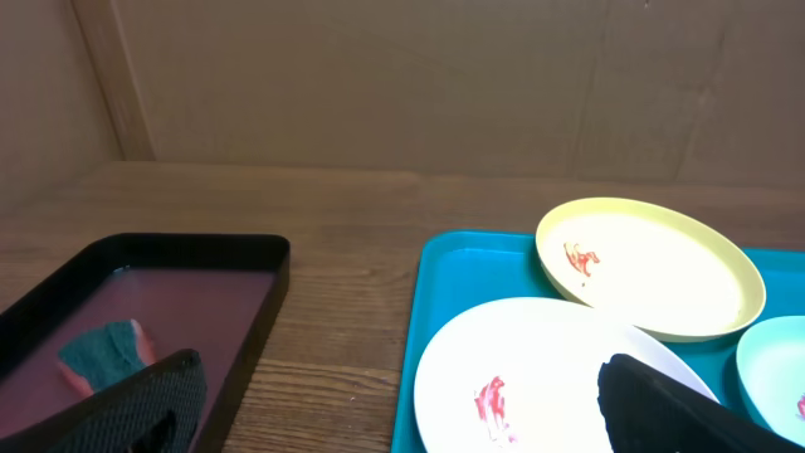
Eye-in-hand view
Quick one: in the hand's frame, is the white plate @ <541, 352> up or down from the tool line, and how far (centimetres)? 14.9 down
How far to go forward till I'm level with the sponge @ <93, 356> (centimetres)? 13.2
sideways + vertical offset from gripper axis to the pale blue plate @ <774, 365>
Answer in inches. 10.4 right and 5.6 down
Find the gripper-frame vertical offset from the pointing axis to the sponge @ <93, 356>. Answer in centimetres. 12.2 down
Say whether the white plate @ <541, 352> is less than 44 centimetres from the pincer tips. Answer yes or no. Yes
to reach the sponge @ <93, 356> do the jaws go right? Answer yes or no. No
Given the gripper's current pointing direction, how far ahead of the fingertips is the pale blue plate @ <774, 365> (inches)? 5.8
